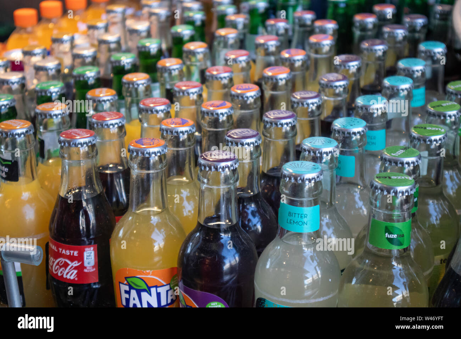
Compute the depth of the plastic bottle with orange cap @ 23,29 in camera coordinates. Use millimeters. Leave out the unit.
1170

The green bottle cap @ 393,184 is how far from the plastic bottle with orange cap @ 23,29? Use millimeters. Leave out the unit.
741

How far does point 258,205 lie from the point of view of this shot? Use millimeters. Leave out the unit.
687

